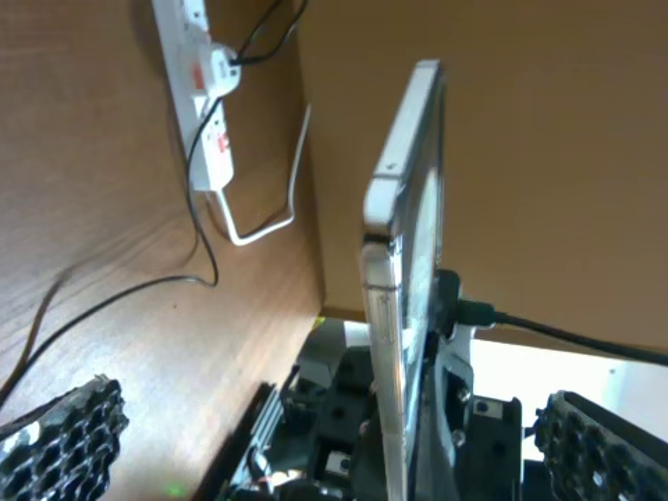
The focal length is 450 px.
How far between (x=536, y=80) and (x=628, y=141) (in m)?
0.17

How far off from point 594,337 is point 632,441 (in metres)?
0.91

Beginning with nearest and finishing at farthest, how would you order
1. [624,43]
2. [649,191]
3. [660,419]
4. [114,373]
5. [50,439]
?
[50,439], [114,373], [624,43], [649,191], [660,419]

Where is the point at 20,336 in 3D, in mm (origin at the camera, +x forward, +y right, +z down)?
(313, -217, 59)

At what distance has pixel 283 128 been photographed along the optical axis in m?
0.75

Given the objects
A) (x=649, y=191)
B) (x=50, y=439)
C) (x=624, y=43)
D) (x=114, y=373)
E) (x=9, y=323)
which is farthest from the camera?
(x=649, y=191)

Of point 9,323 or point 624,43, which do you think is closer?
point 9,323

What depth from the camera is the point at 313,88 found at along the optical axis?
820 mm

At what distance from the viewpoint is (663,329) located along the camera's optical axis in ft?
2.63

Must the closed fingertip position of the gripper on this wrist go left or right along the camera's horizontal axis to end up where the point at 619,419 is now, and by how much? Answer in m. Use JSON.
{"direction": "right", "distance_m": 0.049}

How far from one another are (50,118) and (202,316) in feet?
0.89

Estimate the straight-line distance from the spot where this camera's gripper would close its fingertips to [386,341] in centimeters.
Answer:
2.0

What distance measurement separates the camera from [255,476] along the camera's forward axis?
60.7 cm

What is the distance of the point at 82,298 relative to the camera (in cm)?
36.4

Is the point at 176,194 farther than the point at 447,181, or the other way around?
the point at 447,181

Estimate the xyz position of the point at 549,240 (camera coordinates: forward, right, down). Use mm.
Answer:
(799, 384, -19)

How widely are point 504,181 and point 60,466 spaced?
798 millimetres

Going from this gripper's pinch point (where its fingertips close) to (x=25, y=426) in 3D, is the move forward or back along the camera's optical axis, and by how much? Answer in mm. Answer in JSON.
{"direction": "back", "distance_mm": 23}

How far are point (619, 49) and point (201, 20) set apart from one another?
23.28 inches

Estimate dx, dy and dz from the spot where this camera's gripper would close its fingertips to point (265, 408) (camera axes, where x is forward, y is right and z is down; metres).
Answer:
(0.580, -0.103, 0.202)

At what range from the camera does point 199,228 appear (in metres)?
0.52

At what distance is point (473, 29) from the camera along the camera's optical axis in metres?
0.70

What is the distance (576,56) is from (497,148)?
0.571 ft

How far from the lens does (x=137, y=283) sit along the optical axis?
1.392 feet

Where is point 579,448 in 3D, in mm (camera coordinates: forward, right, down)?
(85, 47, 38)

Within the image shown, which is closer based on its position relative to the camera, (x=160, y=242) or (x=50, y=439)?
(x=50, y=439)

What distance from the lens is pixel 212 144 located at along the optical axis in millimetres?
496
